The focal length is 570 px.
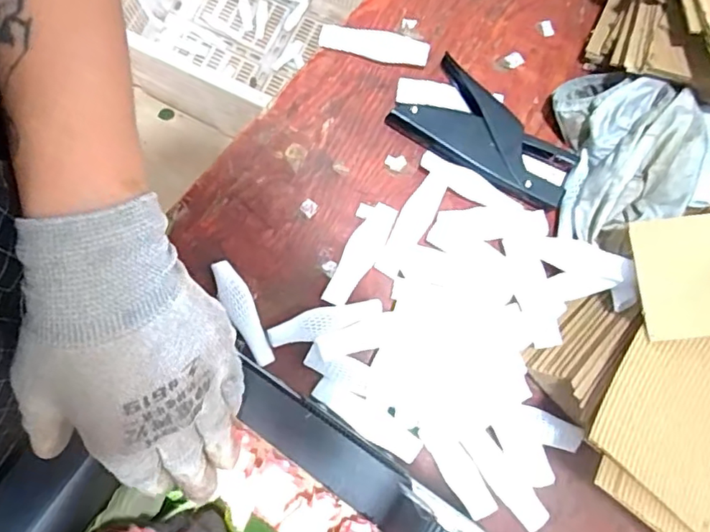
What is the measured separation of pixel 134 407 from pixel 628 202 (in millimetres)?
390

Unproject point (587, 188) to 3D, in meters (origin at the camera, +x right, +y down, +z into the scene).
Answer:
(0.180, -0.060, 0.453)

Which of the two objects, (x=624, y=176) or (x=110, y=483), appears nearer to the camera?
(x=110, y=483)

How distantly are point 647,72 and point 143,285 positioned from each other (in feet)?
1.317

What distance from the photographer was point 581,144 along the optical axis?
1.584 feet

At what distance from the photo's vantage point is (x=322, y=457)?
1.170 ft

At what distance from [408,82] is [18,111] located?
339 millimetres

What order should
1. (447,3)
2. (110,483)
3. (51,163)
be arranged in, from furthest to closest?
(447,3)
(110,483)
(51,163)

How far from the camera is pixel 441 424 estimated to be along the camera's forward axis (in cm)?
43.9

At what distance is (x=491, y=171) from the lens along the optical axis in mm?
471

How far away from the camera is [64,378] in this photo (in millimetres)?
226

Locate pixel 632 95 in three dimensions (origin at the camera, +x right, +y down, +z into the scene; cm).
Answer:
(21.2, -13.1, 44.9)

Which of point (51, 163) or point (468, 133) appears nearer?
point (51, 163)

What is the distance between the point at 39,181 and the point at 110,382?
0.086 meters

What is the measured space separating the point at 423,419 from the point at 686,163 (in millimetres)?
283

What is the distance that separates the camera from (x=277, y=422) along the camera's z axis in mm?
361

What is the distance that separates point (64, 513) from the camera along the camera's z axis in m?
0.285

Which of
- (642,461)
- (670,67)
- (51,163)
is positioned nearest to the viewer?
(51,163)

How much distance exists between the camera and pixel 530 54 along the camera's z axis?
517mm

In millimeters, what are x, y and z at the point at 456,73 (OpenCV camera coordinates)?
(84, -162, 484)

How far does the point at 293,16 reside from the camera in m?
1.395

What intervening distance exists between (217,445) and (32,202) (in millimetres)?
159
